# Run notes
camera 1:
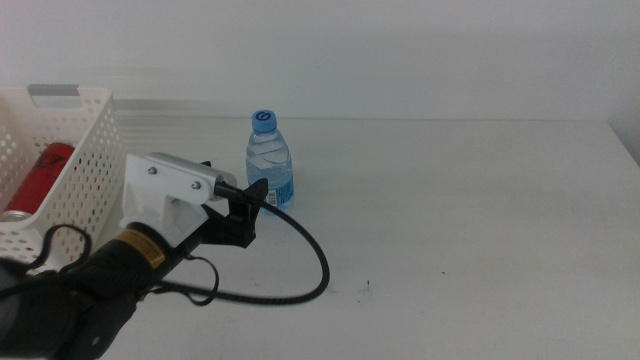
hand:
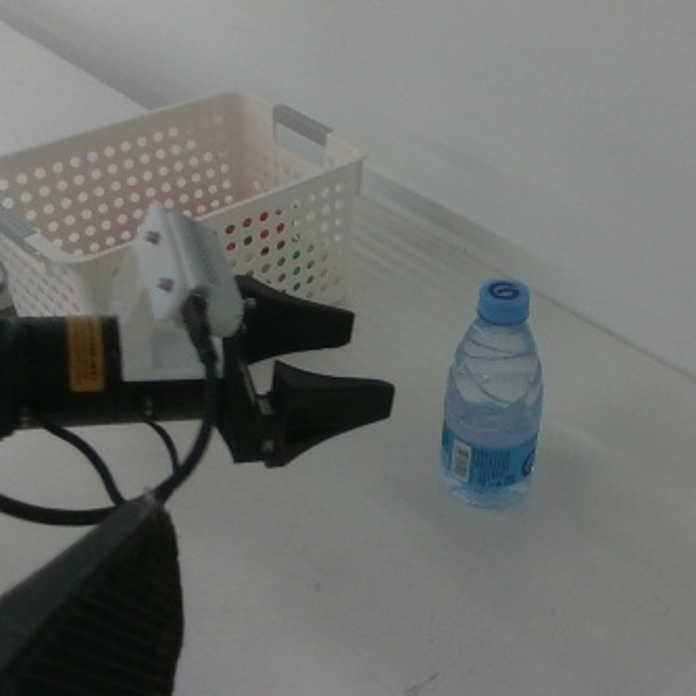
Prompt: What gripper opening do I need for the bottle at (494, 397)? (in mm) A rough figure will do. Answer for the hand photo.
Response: 62 millimetres.

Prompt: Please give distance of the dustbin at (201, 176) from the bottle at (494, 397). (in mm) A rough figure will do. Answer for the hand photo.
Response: 417 millimetres.

